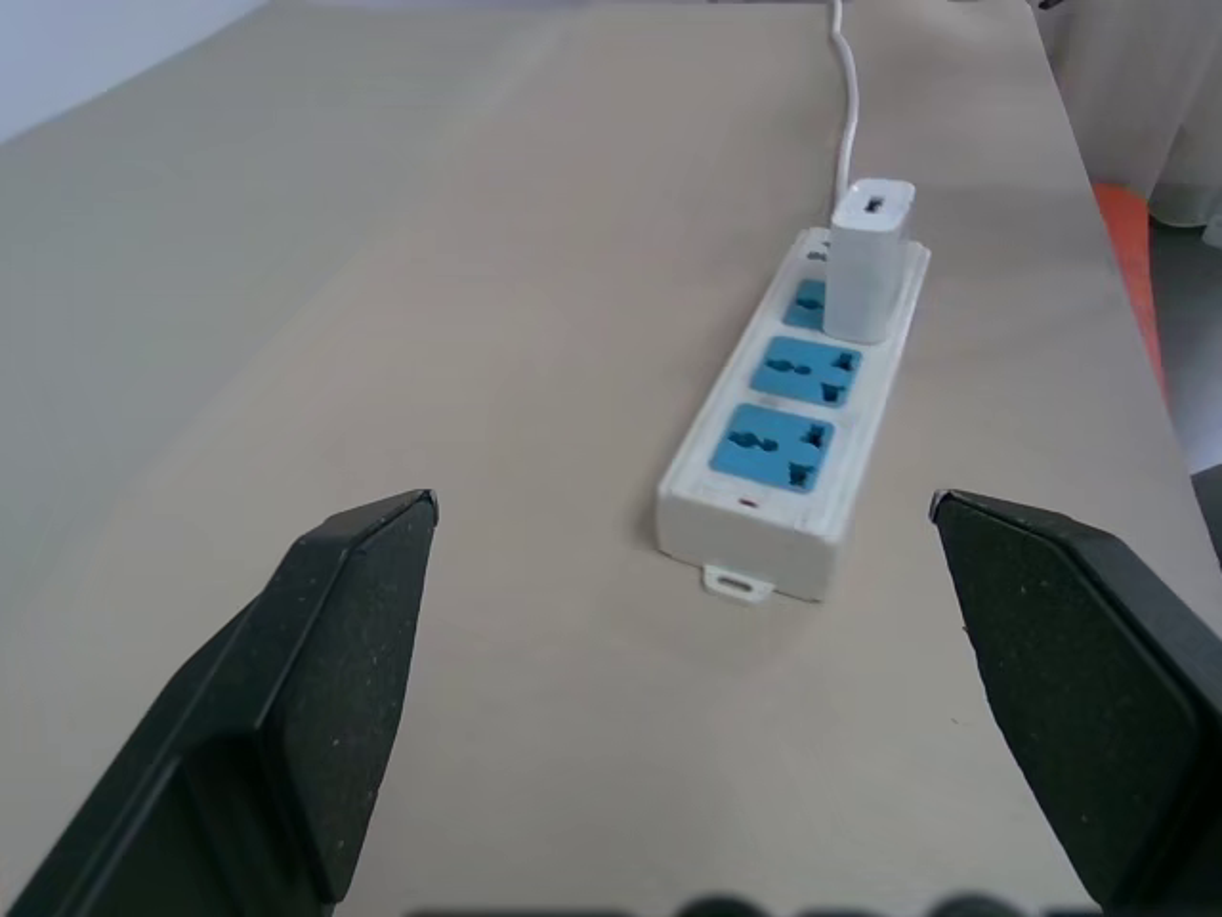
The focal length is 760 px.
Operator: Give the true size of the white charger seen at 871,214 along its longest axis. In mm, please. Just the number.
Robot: 60
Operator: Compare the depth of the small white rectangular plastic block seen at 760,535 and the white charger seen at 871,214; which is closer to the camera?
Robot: small white rectangular plastic block
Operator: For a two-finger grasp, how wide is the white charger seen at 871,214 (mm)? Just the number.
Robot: 25
